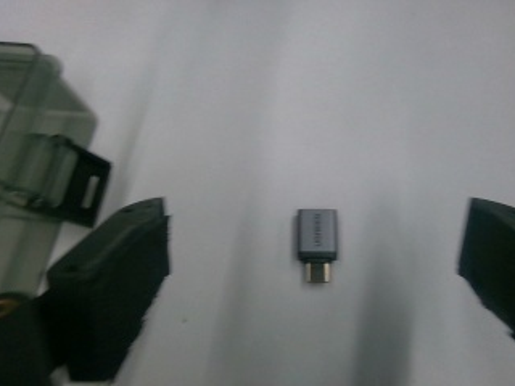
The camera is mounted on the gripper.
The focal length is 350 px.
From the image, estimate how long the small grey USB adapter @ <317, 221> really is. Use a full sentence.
The real-world length of the small grey USB adapter @ <317, 221> comes to approximately 2.6cm.
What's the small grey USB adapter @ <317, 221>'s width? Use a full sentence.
The width of the small grey USB adapter @ <317, 221> is 1.4cm.
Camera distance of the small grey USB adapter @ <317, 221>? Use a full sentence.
The small grey USB adapter @ <317, 221> lies at roughly 12.8cm from the camera.
